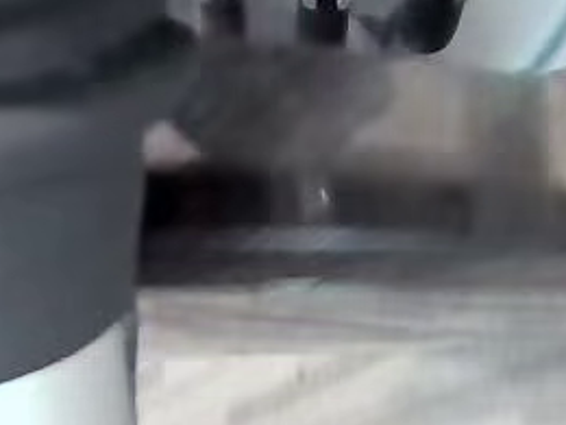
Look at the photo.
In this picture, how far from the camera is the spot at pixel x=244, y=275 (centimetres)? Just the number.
10.0
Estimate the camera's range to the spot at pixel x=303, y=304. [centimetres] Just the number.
12.2
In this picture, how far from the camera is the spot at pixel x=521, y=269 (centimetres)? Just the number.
11.0
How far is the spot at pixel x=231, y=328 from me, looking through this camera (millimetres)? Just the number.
156
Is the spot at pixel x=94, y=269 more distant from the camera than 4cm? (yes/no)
Yes.
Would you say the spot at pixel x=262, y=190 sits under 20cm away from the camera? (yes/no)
Yes.
